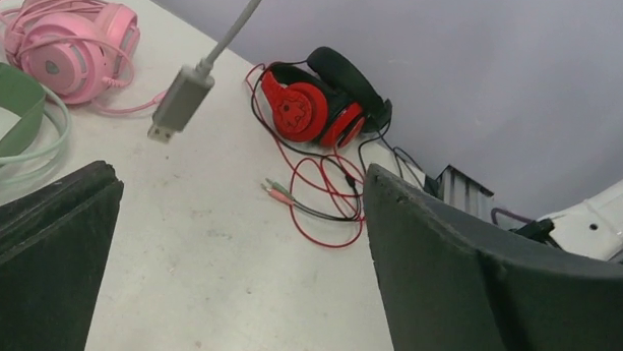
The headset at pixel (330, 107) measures 0.152 m across.
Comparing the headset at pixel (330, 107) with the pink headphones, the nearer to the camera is the pink headphones.
